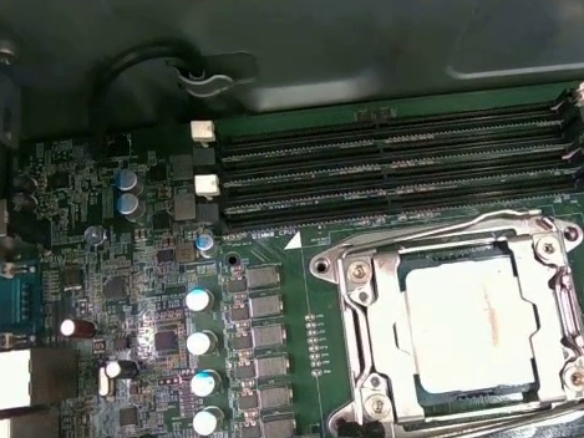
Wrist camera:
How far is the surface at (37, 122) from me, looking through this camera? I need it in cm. 18.9 cm
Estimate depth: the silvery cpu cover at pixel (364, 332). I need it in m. 0.167 m
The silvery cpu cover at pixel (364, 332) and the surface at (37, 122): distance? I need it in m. 0.141 m
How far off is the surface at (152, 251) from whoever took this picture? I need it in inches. 7.3 in
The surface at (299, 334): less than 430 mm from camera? yep
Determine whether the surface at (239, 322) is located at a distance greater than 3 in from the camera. yep
